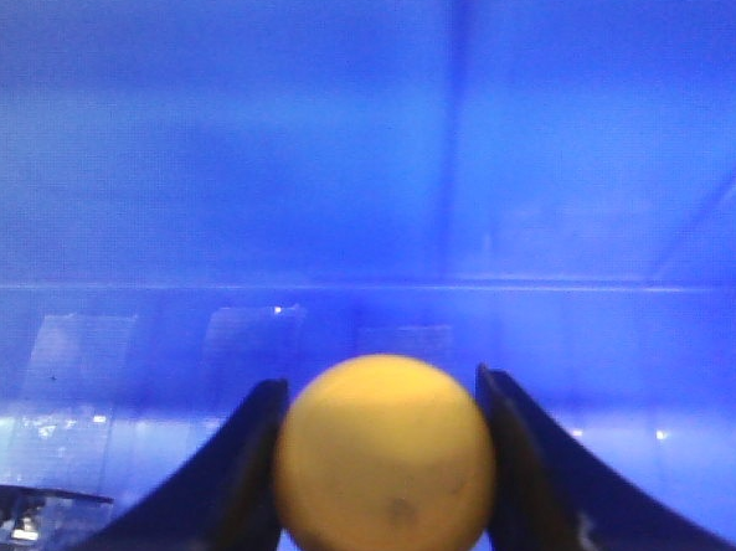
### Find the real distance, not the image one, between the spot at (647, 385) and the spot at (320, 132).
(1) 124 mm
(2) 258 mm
1

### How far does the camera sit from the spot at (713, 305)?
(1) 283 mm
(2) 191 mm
2

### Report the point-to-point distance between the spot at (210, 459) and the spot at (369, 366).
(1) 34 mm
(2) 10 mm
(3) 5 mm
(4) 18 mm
1

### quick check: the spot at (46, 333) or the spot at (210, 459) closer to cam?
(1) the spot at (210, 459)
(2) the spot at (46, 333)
1

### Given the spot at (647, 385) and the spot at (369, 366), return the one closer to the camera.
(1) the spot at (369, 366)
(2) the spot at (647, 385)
1

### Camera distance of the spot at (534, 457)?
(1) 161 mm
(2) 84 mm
2

